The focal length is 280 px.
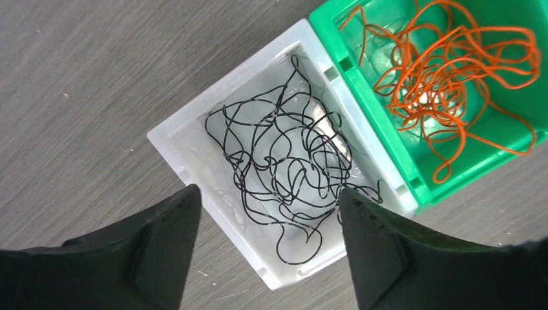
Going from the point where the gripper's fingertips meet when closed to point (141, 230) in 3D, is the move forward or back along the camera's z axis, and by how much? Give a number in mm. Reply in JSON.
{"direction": "back", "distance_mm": 65}

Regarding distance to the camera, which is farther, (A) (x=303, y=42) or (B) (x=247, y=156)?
(B) (x=247, y=156)

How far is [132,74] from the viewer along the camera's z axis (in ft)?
0.787

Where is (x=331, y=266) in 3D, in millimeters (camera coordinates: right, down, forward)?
(60, 114, 290)

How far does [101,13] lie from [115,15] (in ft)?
0.037

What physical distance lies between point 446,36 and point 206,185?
0.571 feet

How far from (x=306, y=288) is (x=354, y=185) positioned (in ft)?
0.420

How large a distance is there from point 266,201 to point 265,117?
79mm

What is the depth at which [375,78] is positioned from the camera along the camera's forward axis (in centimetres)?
23.5

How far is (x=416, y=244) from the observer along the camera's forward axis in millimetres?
69

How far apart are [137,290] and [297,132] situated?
191 millimetres

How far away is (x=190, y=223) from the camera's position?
123mm

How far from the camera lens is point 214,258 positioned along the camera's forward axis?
0.288 m

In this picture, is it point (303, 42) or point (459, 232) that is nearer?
point (303, 42)

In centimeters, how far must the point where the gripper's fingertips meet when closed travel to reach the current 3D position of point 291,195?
11.4

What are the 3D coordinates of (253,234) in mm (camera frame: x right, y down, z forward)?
(-15, 56, 204)

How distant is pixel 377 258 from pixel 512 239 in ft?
0.943

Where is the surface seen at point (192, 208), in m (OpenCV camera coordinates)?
(-0.037, 0.024, 0.127)

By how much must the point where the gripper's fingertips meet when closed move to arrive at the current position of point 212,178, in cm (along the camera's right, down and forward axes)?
(-4.0, -0.3, 4.4)

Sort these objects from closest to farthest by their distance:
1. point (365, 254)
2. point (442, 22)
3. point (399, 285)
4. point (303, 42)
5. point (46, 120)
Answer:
point (399, 285) → point (365, 254) → point (303, 42) → point (442, 22) → point (46, 120)

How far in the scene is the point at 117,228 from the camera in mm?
87

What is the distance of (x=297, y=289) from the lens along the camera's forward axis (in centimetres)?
29.7

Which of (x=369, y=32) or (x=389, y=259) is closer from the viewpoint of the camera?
(x=389, y=259)

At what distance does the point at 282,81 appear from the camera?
0.240 m

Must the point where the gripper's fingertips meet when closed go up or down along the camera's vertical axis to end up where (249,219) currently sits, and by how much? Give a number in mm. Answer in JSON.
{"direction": "down", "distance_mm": 29}

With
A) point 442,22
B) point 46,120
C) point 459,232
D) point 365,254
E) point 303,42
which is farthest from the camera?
point 459,232

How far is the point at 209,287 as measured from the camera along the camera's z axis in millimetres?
298
